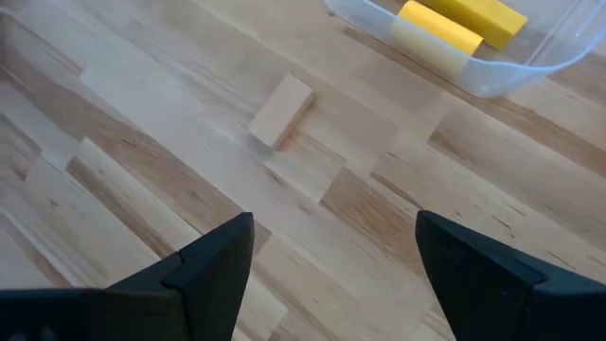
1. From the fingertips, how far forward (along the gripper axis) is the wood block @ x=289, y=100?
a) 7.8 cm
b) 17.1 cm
b
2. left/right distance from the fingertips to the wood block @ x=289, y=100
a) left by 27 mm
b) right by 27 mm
a
